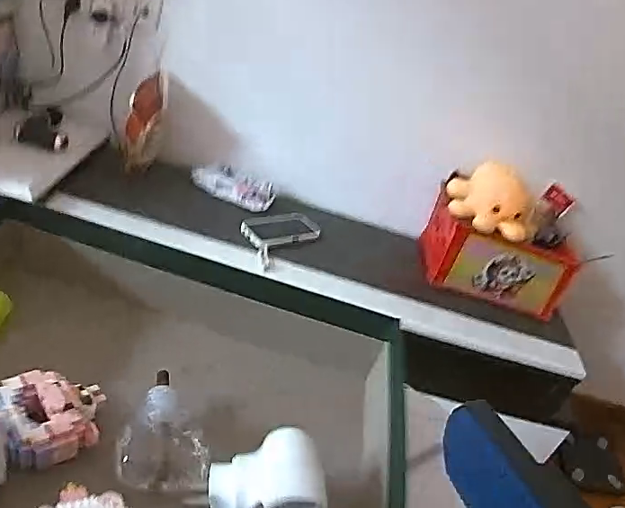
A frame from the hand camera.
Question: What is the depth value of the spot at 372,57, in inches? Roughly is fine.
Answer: 45

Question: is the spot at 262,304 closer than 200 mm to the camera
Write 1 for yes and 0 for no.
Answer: 0

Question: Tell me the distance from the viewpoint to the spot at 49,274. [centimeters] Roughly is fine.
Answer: 35

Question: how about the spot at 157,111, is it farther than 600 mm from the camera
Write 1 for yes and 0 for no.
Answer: 1

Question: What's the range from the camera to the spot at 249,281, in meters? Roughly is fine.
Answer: 0.35

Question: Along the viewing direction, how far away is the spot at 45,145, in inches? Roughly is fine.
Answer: 42

